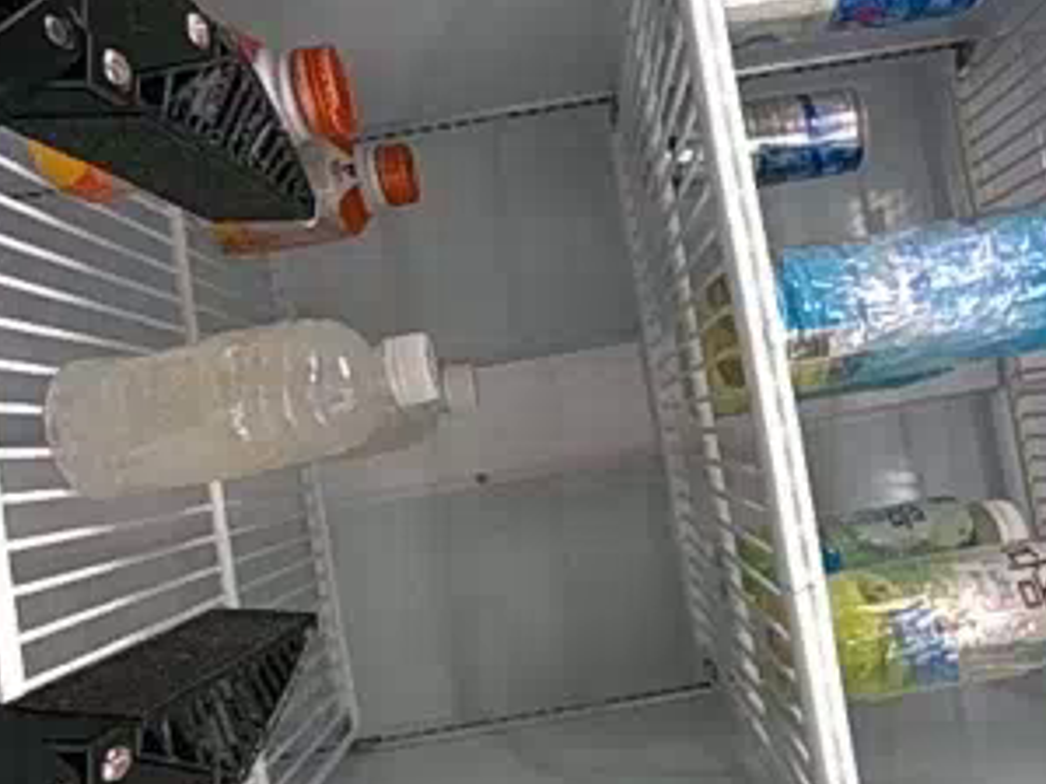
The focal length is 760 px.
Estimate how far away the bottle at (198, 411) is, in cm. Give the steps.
Real size ≈ 15.0 cm
Endpoints: (52, 440), (437, 366)
Size in pixels = sqrt((437 - 52)^2 + (440 - 366)^2) = 392 px
Distance = focal length * real size / size in pixels = 760 * 15.0 / 392 = 29.1 cm
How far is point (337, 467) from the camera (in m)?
0.603
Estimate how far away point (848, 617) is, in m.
0.319
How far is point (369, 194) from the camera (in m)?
0.464
